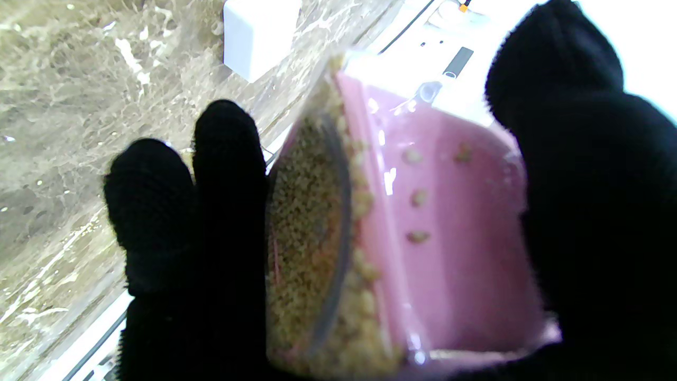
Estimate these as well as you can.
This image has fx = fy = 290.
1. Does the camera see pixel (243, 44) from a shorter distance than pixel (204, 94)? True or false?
true
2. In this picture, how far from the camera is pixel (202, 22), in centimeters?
around 19.8 centimeters
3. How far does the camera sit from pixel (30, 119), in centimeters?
around 13.9 centimeters
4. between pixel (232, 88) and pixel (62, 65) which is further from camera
pixel (232, 88)
